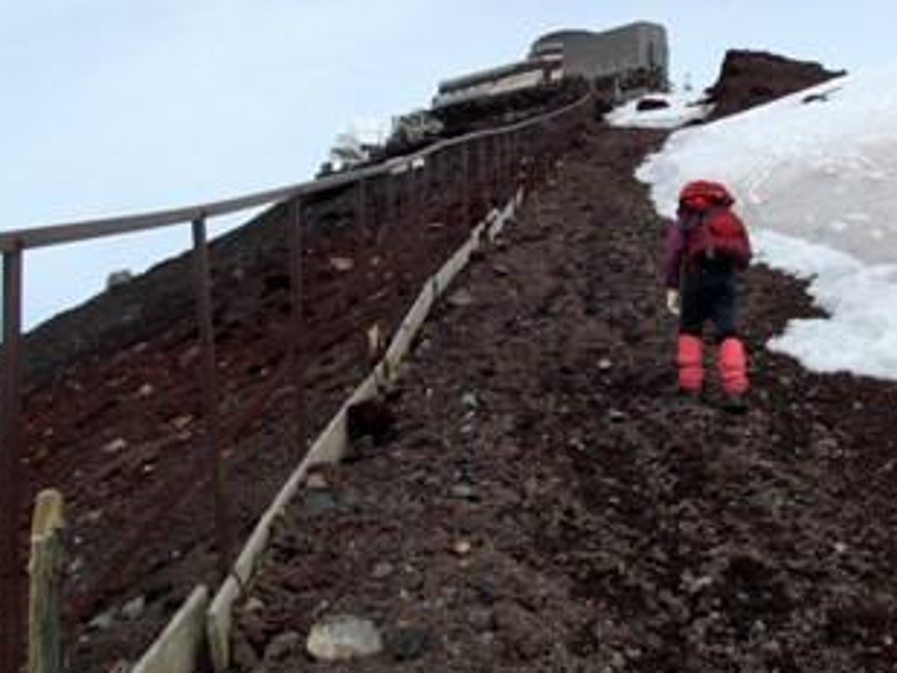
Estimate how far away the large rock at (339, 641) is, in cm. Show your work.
Edge pixels: (304, 642), (382, 635)
Actual size ≈ 32.7 cm
Apparent size = sqrt((382 - 304)^2 + (642 - 635)^2) = 78 px
Focal length ≈ 1070 px
Depth = focal length * actual size / apparent size = 1070 * 32.7 / 78 = 448.6 cm
